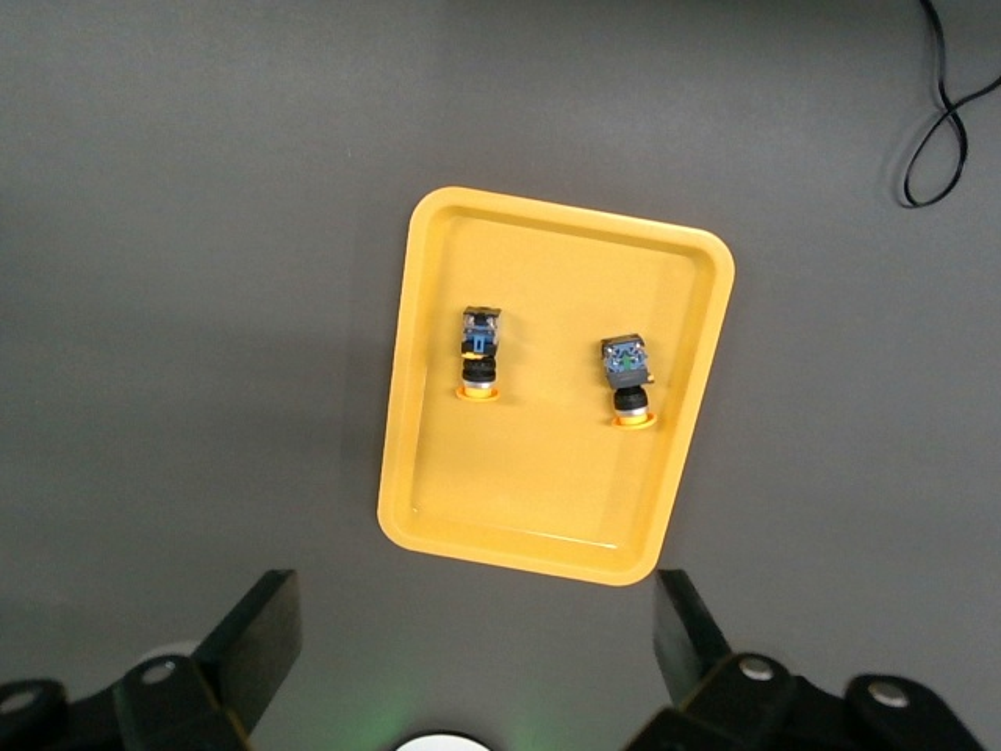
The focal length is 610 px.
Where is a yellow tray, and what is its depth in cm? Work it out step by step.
Pixel: (548, 501)
Edge pixels: (515, 568), (579, 209)
Apparent span = √((579 − 515)² + (568 − 209)²) = 365 px
Real span ≈ 33.2 cm
Distance = focal length × real span ÷ apparent span = 610 × 33.2 ÷ 365 = 55.5 cm
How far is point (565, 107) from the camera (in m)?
0.48
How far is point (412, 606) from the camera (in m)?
0.62
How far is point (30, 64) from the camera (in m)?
0.50
